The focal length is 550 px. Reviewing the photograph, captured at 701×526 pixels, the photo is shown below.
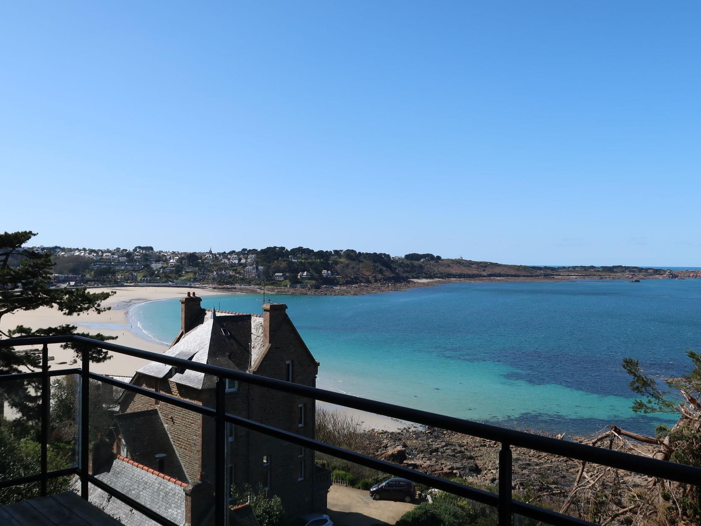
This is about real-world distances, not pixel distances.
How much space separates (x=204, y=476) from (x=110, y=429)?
1.05 meters

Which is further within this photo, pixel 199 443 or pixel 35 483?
pixel 35 483

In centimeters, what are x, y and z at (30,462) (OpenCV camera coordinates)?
(-198, 123, 344)

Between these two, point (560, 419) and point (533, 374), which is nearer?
point (560, 419)

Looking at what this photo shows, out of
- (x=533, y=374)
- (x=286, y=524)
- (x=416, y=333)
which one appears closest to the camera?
(x=286, y=524)

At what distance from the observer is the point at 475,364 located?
1807 inches

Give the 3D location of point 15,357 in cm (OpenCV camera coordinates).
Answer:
(-402, 114, 666)

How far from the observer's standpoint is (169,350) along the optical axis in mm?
20363

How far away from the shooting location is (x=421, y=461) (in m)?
24.0

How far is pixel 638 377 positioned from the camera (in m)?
10.2

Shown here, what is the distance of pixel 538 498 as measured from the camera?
153 inches

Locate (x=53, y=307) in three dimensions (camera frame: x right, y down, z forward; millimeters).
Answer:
(-10464, 1586, 19505)

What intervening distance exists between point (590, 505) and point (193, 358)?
13.0 meters

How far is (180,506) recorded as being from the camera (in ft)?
8.87

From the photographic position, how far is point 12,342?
3.25 meters

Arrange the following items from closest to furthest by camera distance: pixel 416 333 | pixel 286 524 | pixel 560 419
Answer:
pixel 286 524 → pixel 560 419 → pixel 416 333

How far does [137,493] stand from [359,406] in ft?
5.87

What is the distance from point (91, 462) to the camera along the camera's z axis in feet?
11.0

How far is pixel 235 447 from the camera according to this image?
7.90ft

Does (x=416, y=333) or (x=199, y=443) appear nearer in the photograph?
(x=199, y=443)

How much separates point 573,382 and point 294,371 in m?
27.3

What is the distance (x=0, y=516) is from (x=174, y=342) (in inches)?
683

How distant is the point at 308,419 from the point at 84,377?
4.97 ft
